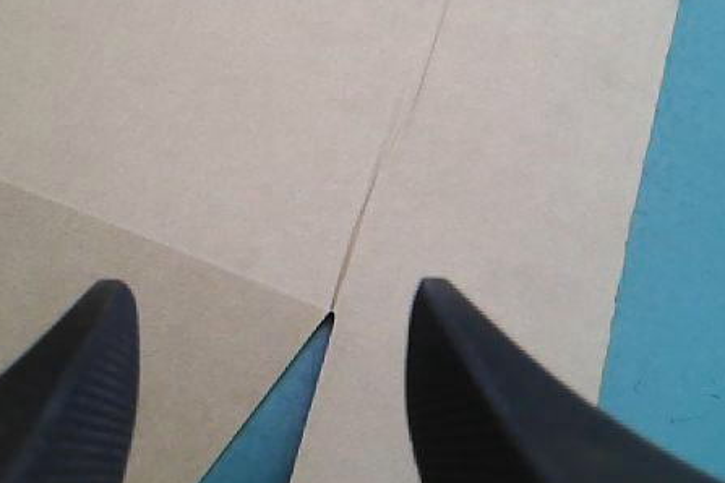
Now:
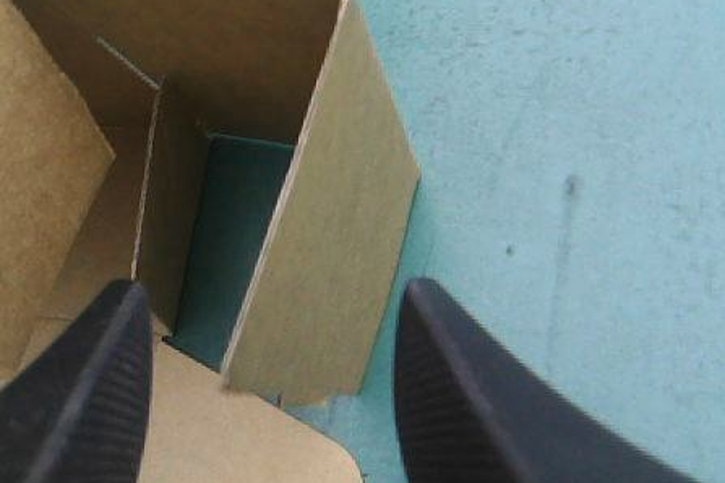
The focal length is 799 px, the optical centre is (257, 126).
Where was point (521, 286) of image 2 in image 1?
out of view
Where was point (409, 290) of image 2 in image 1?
on the gripper
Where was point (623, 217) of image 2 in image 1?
out of view
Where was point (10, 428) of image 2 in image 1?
on the gripper
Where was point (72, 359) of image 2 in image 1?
on the gripper
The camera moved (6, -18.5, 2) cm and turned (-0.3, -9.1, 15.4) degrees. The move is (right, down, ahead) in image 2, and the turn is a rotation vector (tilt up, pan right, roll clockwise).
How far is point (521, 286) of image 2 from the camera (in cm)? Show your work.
Same point in image 1: out of view, so can't triangulate
Depth by eye ≈ 33.1 cm
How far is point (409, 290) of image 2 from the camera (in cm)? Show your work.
Same point in image 1: it moves with the camera, so can't triangulate
Depth by eye ≈ 11.5 cm
